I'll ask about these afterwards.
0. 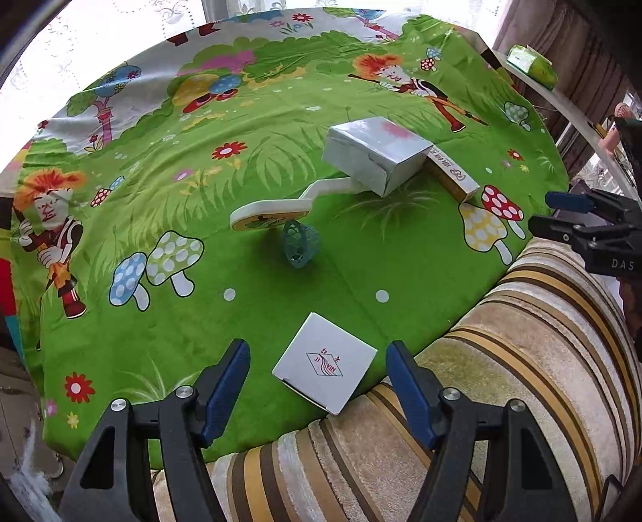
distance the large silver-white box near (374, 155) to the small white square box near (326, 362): 14.4 cm
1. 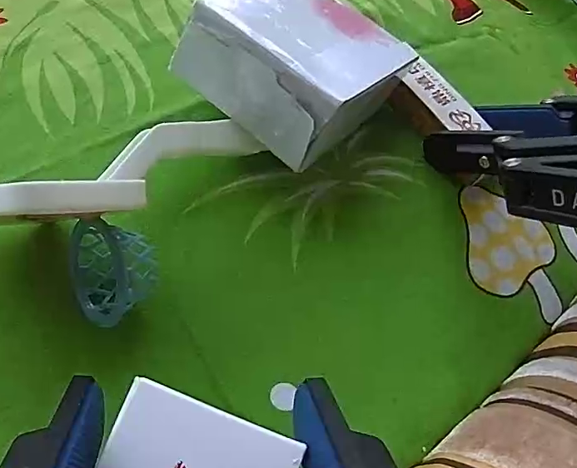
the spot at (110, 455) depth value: 9.8 cm
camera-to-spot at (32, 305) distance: 15.2 cm
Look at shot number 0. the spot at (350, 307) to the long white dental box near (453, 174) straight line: 16.8 cm
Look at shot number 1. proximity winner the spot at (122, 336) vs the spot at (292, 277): the spot at (122, 336)
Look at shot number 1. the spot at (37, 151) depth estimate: 17.9 cm
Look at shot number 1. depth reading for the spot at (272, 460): 10.5 cm
